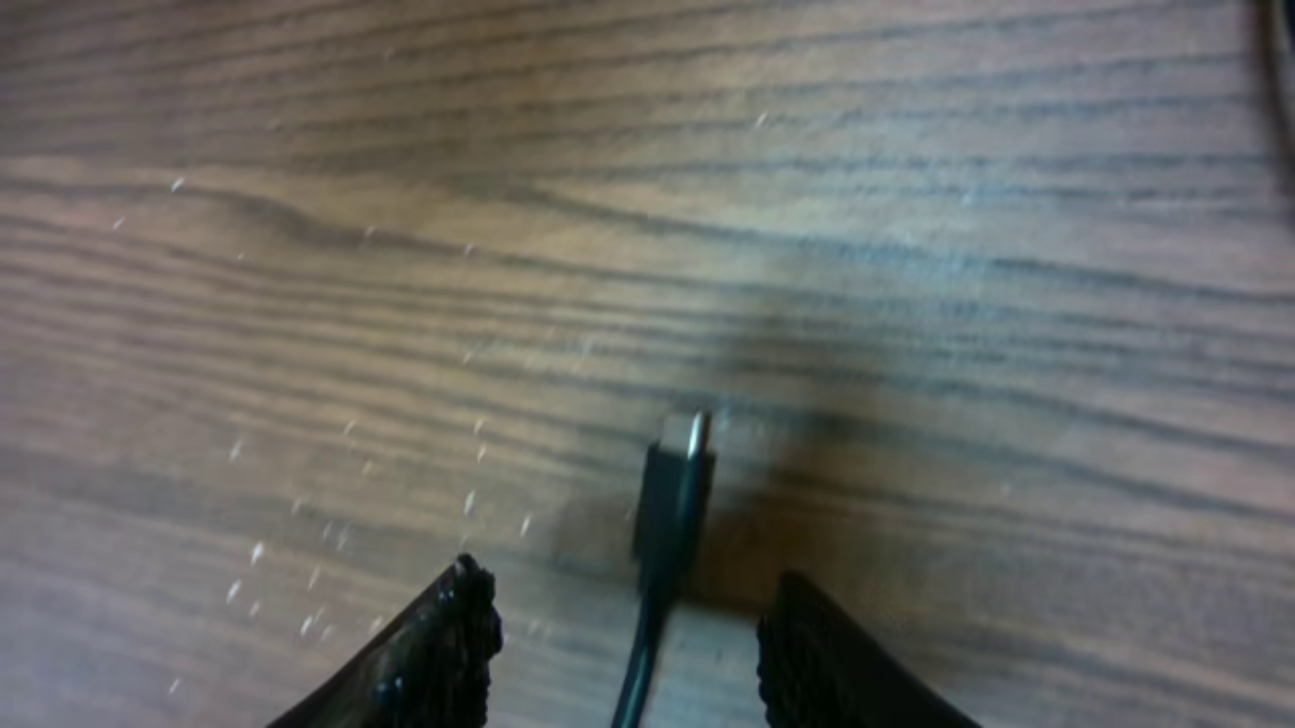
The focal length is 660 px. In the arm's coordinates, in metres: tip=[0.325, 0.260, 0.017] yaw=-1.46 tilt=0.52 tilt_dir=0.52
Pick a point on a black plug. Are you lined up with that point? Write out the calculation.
Black plug: at (672, 498)
Going straight down, the gripper lands at: (675, 556)
Offset right in the image ~ -0.001 m
Offset up in the image ~ 0.010 m
Image right, in the arm's axes = (cos(yaw), sin(yaw)) = (cos(-1.46), sin(-1.46)) = (0.111, -0.994)
Image up, in the arm's axes = (-sin(yaw), cos(yaw)) = (0.994, 0.111)
Move = offset right * image right + offset up * image up = -0.001 * (0.111, -0.994) + 0.010 * (0.994, 0.111) = (0.010, 0.002) m
Goal = tip + move = (0.325, 0.260) + (0.010, 0.002) = (0.335, 0.262) m
Length of the move = sqrt(0.010**2 + 0.002**2) = 0.010 m
Lined up (within 0.02 m)? 0.010 < 0.02, so yes
